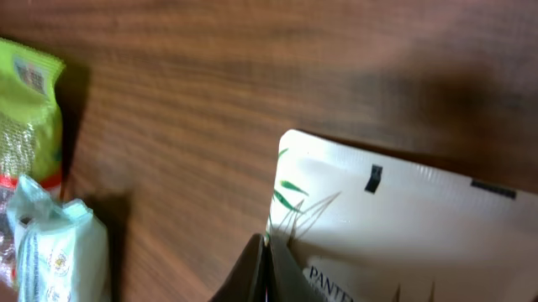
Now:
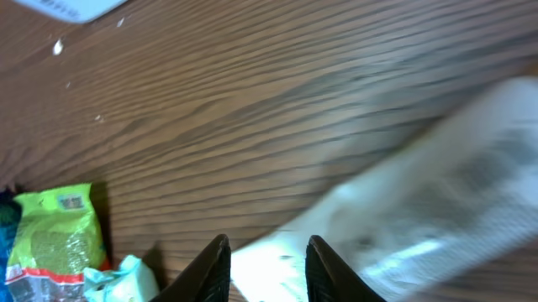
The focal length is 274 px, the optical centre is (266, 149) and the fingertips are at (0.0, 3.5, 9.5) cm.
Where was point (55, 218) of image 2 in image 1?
[5, 86]
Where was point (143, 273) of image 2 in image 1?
[90, 232]
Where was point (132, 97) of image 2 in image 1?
out of view
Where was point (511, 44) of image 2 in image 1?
out of view
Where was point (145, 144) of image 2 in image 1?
[165, 43]
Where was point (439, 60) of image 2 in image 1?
out of view
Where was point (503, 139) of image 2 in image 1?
out of view
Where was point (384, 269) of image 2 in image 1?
out of view
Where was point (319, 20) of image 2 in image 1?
out of view
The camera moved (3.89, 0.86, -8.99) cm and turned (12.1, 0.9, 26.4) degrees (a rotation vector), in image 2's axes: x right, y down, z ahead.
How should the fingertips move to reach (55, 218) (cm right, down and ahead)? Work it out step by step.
In image 1: (5, 86)
Lens distortion: small
With the camera's turn undone = (5, 86) rotated by (-12.1, -0.9, -26.4) degrees = (4, 269)
Shift in x = 4 - 55 = -51 px
Pixels from centre = 4 - 266 = -262 px
Depth = (focal length · move right - pixels from centre · move ahead) / shift = (274 · 3.89 - (-262) · (-8.99)) / (-51) = (1065.86 - 2355.38) / (-51) = -1289.52 / (-51) = 25.3 cm
Right of the camera ≈ -19.8 cm
Down from the camera ≈ 6.5 cm
Offset = (right, down, depth) - fingertips = (-19.8, 6.5, 25.3) - (0.0, 3.5, 9.5) = (-19.8, 3.0, 15.8) cm
Between the fingers? no
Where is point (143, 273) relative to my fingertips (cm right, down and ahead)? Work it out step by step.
In image 1: (90, 232)
Lens distortion: small
With the camera's turn undone = (90, 232) rotated by (-12.1, -0.9, -26.4) degrees = (138, 384)
Shift in y = 384 - 273 = 111 px
Pixels from centre = 384 - 149 = 235 px
Depth = (focal length · move down - pixels from centre · move ahead) / shift = (274 · 0.86 - 235 · (-8.99)) / 111 = (235.64 - (-2112.65)) / 111 = 2348.29 / 111 = 21.2 cm
Right of the camera ≈ -9.7 cm
Down from the camera ≈ 9.7 cm
Offset = (right, down, depth) - fingertips = (-9.7, 9.7, 21.2) - (0.0, 3.5, 9.5) = (-9.7, 6.2, 11.7) cm
Between the fingers? no
